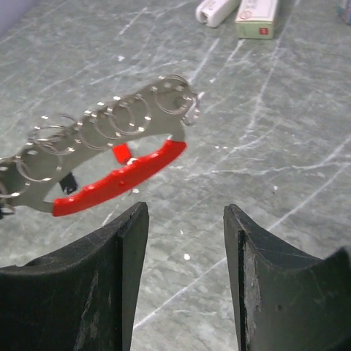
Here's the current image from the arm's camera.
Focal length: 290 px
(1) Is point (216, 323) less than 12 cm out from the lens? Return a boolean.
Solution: false
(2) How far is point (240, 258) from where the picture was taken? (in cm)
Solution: approximately 9.8 cm
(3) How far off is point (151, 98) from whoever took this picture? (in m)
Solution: approximately 0.171 m
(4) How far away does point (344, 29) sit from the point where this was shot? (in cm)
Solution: approximately 40.0 cm
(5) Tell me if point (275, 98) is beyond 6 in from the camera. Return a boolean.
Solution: true
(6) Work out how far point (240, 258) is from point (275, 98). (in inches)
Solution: approximately 13.3 in
